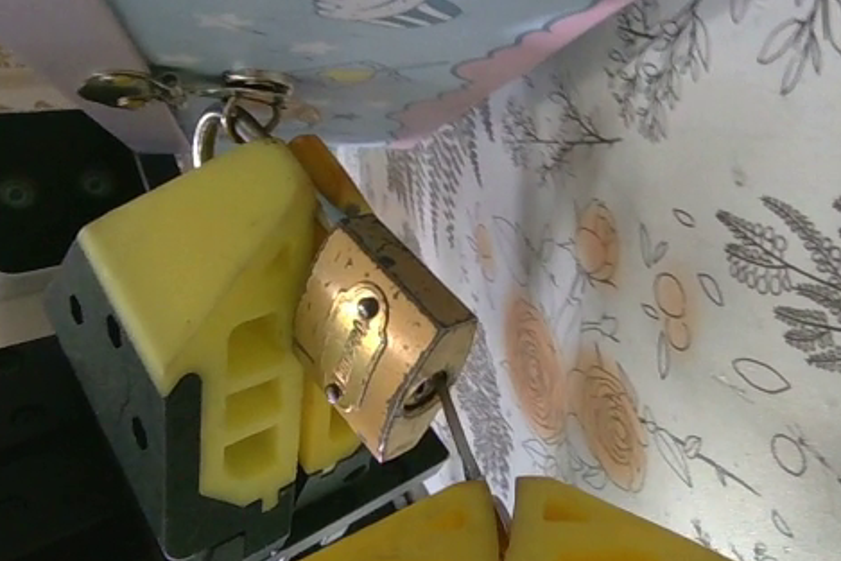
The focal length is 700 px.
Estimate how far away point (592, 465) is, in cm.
16.0
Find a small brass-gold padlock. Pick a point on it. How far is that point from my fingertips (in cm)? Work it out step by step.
Where the fingertips would meet: pixel (500, 517), depth ≈ 9.3 cm
Small brass-gold padlock: pixel (384, 336), depth ≈ 10.1 cm
Ahead = object depth − fingertip depth = 10.1 − 9.3 = 0.8 cm
Right of the fingertips ≈ -1.6 cm
Down from the fingertips ≈ -2.3 cm
Distance = √(ahead² + right² + down²) = √(0.8² + (-1.6)² + (-2.3)²) = 2.9 cm
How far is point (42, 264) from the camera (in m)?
0.166
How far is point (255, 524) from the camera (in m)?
0.130
